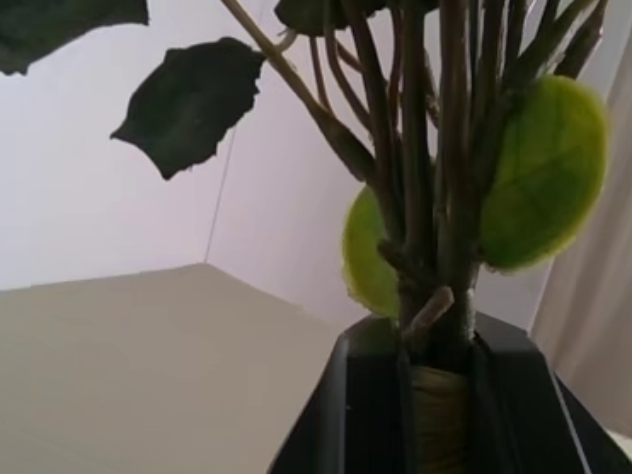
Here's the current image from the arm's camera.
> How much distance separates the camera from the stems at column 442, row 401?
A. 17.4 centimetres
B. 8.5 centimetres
B
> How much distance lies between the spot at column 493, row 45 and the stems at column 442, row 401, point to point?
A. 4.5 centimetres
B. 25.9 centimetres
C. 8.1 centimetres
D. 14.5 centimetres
A
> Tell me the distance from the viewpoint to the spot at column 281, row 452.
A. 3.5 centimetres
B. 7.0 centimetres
B
